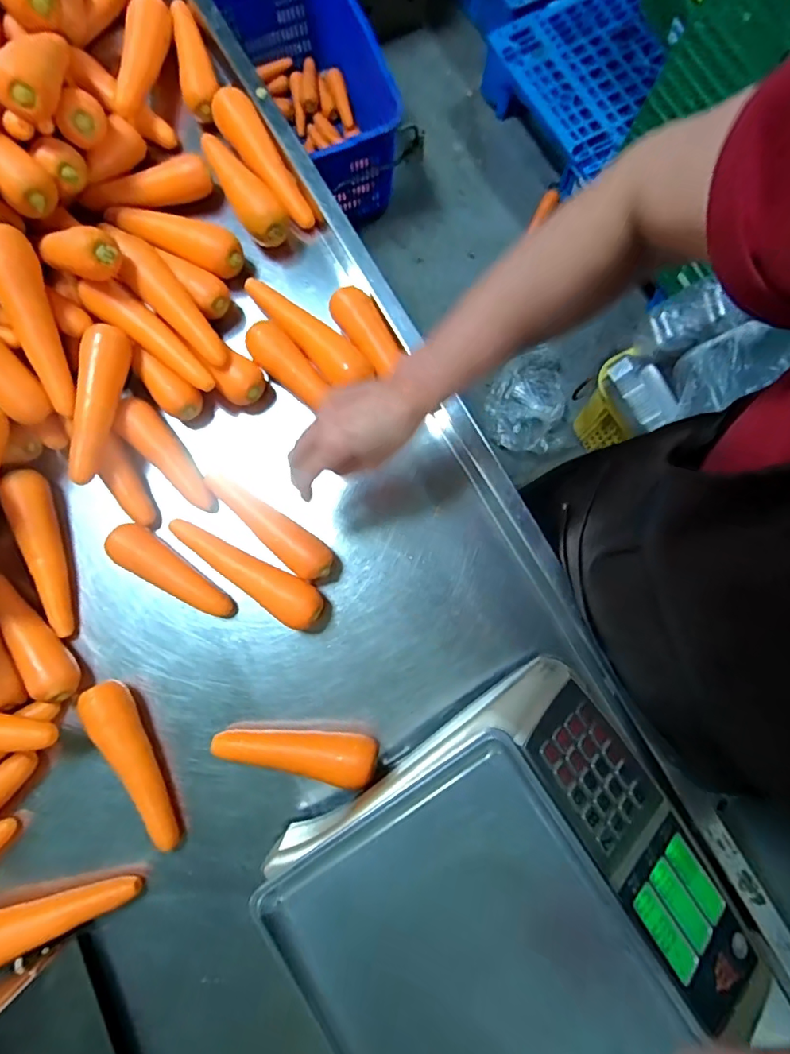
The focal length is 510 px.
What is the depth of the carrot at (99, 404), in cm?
50.7
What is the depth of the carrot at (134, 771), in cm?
49.9
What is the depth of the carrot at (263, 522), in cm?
53.0
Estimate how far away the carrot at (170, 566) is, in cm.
53.3
